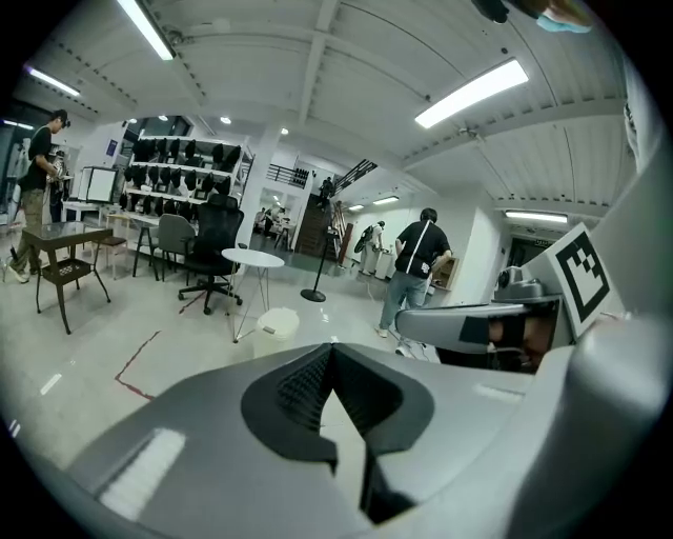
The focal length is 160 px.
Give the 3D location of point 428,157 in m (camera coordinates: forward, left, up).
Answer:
(2.053, -1.532, 1.785)

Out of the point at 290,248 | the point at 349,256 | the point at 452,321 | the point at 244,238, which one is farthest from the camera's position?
the point at 349,256

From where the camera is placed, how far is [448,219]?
2.918m

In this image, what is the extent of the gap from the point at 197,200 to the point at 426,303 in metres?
3.919

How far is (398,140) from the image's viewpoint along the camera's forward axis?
7.086ft

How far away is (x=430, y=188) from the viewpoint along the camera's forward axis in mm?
3058

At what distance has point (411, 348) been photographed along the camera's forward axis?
1.664 meters

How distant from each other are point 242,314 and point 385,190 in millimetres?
4934

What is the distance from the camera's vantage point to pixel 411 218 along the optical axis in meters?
4.010

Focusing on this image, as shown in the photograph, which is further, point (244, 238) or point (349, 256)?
point (349, 256)

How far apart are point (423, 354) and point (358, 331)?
84.5 cm

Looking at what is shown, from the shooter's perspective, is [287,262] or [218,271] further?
[287,262]

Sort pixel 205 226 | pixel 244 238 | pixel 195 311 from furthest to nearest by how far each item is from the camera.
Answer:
pixel 244 238 → pixel 205 226 → pixel 195 311

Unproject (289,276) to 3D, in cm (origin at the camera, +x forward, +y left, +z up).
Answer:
(274.9, 79.3, -16.8)

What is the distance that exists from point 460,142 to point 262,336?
9.811 feet

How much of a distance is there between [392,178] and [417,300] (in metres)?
3.344

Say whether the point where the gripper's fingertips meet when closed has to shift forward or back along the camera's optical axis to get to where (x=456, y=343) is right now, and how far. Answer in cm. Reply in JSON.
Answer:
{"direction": "back", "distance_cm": 1.9}

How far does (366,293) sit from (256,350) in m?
2.700

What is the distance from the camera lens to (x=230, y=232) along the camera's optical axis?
5.226 ft

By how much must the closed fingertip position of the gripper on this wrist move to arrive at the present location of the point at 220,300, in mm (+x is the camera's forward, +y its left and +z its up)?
(1410, 1273, -321)

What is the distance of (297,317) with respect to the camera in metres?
1.019

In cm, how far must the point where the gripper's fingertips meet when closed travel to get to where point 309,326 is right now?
167.1

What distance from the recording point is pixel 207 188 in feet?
5.105

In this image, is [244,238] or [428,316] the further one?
[244,238]

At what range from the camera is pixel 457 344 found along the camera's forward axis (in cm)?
9.1

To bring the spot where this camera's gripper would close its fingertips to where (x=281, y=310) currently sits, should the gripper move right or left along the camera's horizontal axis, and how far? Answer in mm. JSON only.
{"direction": "left", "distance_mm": 373}

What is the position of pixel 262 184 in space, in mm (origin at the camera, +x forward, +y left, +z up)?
(2217, 1137, 1300)
